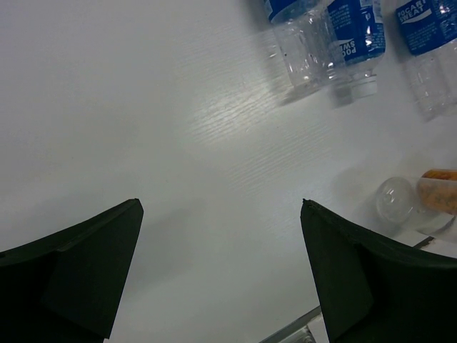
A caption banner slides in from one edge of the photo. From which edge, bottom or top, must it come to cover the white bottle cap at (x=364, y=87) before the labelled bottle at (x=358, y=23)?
bottom
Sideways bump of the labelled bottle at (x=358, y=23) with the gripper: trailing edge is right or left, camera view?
left
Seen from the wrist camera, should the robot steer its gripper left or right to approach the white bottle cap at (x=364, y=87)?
right
